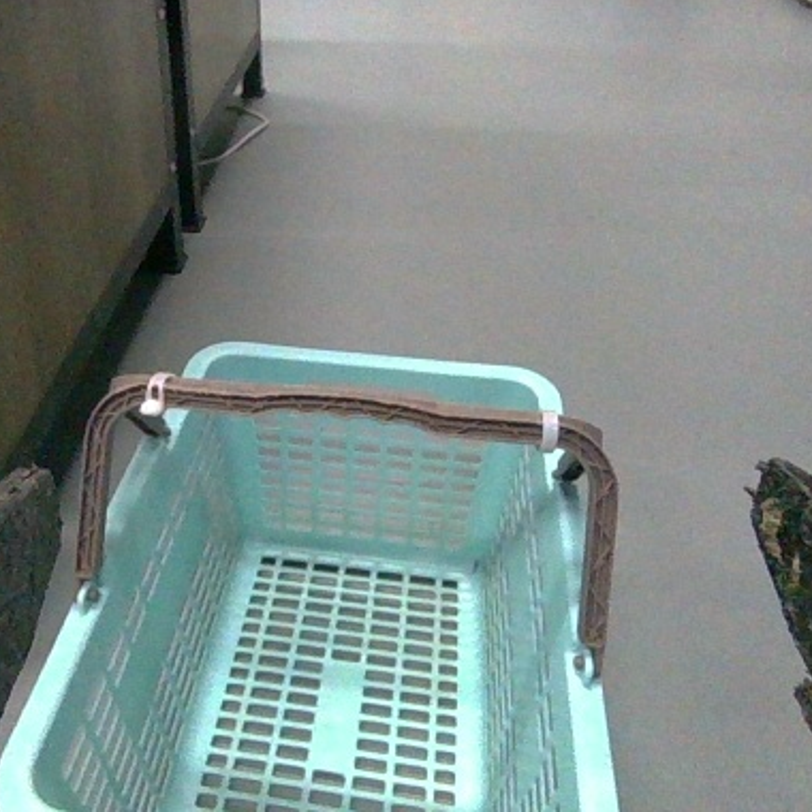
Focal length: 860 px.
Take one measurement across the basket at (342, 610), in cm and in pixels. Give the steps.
Real span ≈ 27.3 cm
Edge pixels: (82, 578), (607, 578)
Span in the image = 607 − 82 = 525 px
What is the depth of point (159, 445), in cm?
54.5
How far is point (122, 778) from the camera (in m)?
0.496
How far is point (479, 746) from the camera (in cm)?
60.5
